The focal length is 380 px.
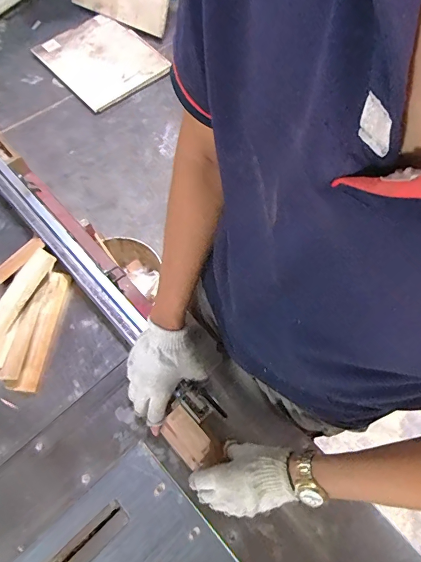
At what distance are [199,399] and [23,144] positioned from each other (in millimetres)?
1523

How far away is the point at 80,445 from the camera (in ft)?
1.898

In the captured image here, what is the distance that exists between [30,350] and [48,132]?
134.5cm

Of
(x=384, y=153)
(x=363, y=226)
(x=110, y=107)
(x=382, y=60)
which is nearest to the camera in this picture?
(x=382, y=60)

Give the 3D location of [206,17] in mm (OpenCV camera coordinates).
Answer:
(-2, -158, 229)

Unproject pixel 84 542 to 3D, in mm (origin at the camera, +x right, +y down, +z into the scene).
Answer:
(-174, 359, 526)

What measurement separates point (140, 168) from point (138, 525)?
1331mm

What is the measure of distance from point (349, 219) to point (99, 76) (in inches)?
70.80

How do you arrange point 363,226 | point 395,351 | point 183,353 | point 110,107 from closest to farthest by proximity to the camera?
1. point 363,226
2. point 395,351
3. point 183,353
4. point 110,107

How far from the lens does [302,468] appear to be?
1.463 ft

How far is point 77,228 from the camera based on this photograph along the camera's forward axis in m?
0.851

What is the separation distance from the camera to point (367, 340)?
0.296m

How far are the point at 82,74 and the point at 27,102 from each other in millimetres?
274

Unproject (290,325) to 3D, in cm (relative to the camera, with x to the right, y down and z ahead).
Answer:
(7.1, 4.0, 34.1)

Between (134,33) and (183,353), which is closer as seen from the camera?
(183,353)

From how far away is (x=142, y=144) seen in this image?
161.2 cm

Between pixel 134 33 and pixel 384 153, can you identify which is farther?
pixel 134 33

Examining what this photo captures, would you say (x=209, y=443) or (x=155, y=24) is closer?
(x=209, y=443)

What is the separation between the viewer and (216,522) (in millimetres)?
538

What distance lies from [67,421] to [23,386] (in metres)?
0.088

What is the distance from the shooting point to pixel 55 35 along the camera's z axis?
1.758 metres

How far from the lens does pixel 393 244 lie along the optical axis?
220 mm

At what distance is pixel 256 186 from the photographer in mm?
300
